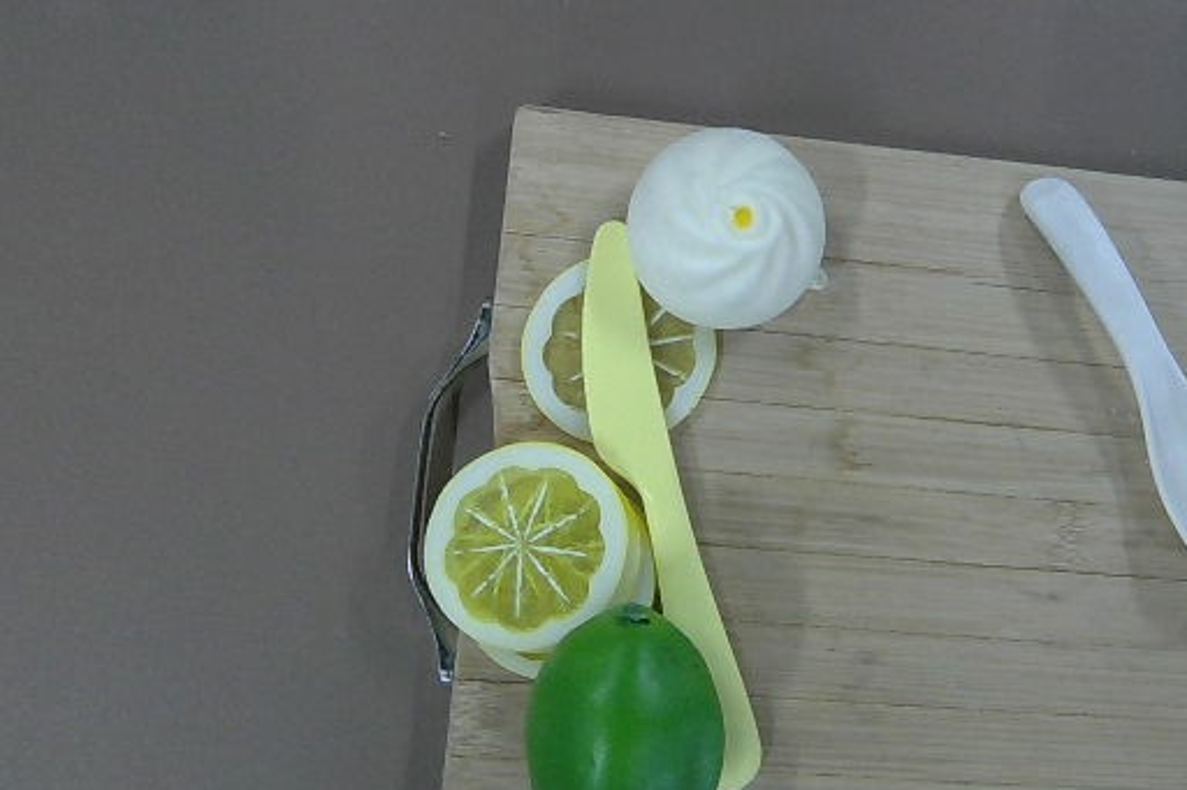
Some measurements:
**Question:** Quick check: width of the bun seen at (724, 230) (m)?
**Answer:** around 0.058 meters

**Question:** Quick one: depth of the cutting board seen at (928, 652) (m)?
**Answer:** around 0.342 meters

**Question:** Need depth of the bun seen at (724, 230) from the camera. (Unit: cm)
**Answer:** around 30.2 centimeters

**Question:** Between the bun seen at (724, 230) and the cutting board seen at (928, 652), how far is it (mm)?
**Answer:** around 152 millimeters

